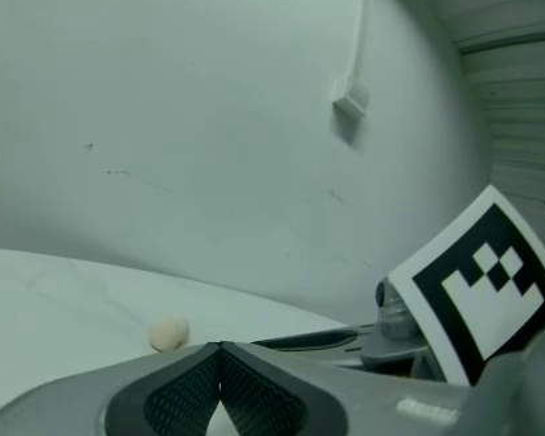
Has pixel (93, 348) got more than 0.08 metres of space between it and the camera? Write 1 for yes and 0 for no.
1
